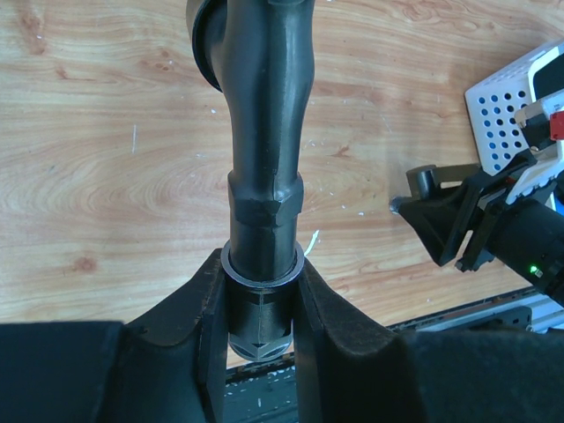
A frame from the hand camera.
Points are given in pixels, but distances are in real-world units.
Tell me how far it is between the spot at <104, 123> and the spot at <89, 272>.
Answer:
11.5 centimeters
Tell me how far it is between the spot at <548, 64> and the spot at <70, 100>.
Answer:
52.2 centimeters
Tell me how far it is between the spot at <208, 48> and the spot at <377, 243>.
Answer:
37.5 centimeters
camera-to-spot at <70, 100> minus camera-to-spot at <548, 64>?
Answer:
-19.8 centimeters
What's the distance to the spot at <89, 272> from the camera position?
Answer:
28.6 centimeters
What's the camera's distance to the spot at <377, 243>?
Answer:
43.7 centimeters
